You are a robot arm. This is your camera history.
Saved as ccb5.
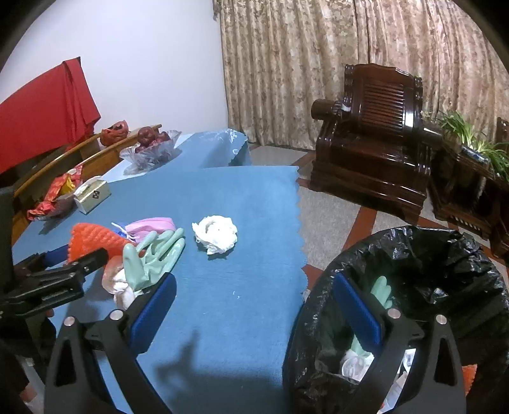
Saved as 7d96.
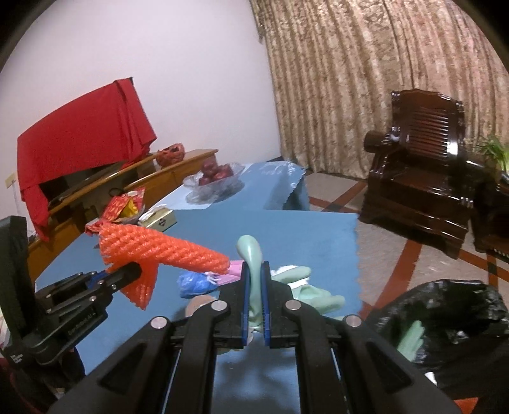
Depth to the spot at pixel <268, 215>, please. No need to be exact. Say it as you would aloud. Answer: twenty-two inches
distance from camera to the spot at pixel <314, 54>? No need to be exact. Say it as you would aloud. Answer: sixty-one inches
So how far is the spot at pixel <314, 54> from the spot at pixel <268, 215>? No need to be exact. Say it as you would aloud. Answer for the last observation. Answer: eighty-five inches
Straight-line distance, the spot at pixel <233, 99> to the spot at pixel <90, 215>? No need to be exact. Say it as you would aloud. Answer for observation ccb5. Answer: ninety-three inches
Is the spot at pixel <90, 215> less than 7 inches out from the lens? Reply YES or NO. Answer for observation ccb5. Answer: NO
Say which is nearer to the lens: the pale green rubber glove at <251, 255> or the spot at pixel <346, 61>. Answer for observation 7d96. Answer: the pale green rubber glove at <251, 255>
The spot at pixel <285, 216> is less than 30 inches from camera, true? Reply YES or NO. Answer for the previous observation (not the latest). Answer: YES
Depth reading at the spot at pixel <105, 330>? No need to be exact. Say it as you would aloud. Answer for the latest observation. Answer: eleven inches
